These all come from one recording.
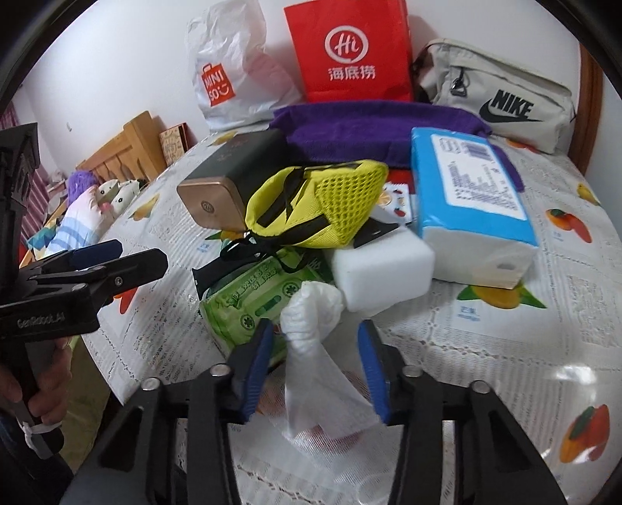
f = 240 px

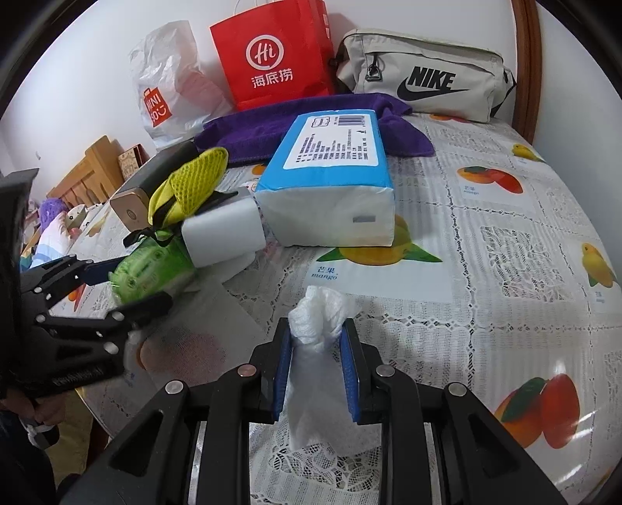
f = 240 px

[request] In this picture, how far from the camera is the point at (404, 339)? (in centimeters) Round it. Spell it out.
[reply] Twelve centimetres
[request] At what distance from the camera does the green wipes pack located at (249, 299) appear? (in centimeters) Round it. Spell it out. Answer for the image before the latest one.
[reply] Thirteen centimetres
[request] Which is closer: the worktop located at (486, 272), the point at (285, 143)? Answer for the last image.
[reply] The worktop located at (486, 272)
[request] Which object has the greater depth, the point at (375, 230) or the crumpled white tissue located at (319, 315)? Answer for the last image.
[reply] The point at (375, 230)
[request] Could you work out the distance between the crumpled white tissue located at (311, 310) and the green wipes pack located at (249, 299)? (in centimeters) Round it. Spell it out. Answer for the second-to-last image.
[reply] Four centimetres
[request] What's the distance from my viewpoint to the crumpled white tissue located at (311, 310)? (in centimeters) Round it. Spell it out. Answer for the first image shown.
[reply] Eleven centimetres
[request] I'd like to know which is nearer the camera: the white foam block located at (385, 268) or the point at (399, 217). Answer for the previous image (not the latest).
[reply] The white foam block located at (385, 268)
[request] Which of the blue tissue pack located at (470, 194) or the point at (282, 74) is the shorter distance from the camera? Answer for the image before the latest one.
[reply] The blue tissue pack located at (470, 194)
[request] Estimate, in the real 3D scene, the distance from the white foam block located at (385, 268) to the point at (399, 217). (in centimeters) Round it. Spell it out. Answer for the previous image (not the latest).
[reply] Eleven centimetres
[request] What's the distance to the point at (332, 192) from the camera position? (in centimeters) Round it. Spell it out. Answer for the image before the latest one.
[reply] Twelve centimetres
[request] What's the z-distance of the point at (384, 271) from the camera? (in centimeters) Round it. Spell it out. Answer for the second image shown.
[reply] Sixteen centimetres
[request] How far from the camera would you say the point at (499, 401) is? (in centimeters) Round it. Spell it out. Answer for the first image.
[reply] Five centimetres
